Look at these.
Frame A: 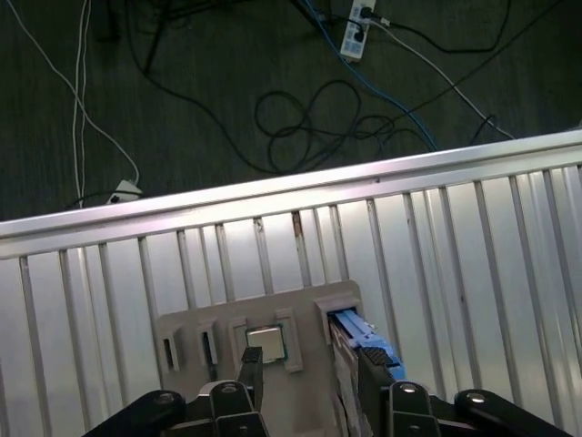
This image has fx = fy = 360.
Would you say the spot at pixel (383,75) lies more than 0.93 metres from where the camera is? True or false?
True.

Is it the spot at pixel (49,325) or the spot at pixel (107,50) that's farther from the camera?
The spot at pixel (107,50).

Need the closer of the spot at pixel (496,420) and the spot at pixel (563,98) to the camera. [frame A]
The spot at pixel (496,420).

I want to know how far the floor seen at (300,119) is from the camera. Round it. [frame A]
1.2 metres.

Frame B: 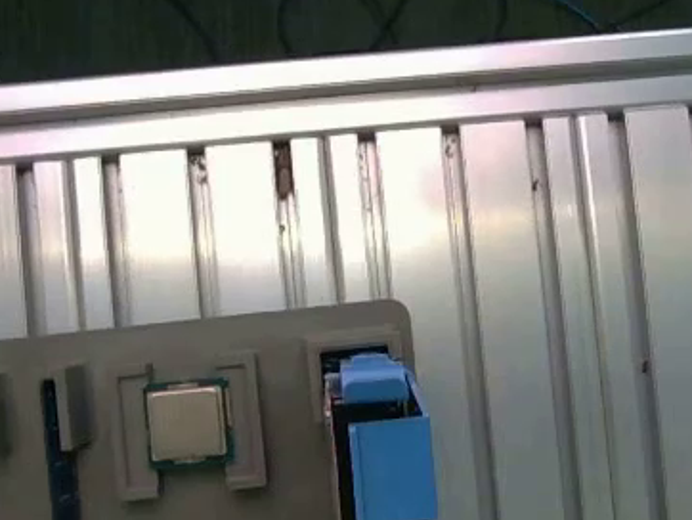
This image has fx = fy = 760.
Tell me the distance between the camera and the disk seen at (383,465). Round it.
0.2 metres.

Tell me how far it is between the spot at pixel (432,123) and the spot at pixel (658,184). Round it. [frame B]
0.1 metres.

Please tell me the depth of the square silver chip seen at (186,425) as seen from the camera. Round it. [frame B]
0.3 metres.

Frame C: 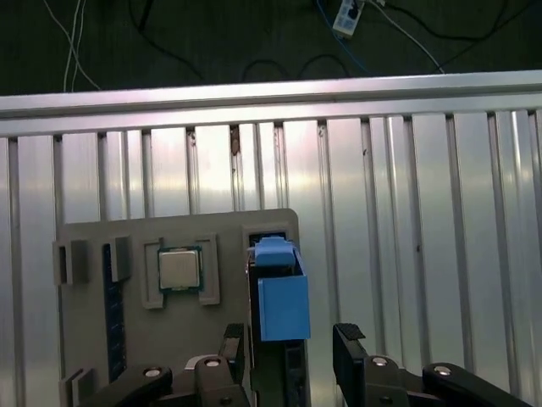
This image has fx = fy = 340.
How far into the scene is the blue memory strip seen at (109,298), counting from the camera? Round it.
0.3 metres.

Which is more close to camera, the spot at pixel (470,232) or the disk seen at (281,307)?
The disk seen at (281,307).

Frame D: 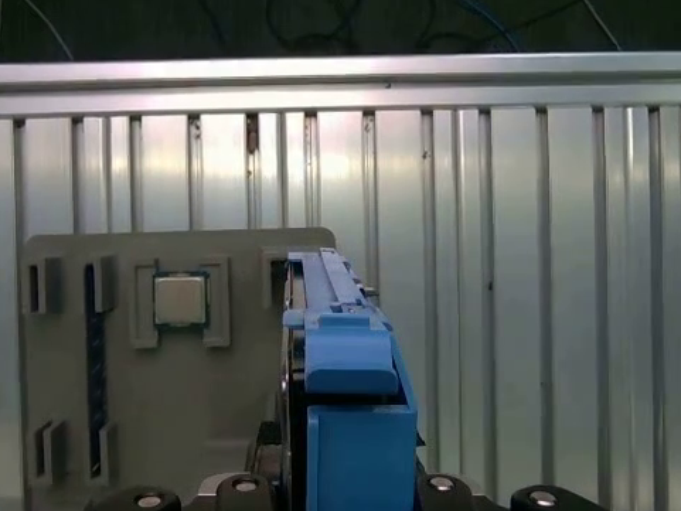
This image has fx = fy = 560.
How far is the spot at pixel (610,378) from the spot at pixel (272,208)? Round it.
0.3 metres.

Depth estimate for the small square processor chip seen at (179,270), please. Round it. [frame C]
0.3 metres.

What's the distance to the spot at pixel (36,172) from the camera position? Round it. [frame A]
1.2 metres.

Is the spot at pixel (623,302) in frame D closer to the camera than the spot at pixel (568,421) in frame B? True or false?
False.

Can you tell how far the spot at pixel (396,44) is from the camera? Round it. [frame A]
1.3 metres.

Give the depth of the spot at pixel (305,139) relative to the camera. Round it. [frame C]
0.3 metres.

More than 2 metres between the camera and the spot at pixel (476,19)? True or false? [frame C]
False.

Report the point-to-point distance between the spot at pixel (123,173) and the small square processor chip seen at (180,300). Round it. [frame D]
0.1 metres.

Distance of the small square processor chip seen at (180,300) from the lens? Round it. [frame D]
0.4 metres.

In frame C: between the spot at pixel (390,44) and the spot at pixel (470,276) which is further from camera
The spot at pixel (390,44).

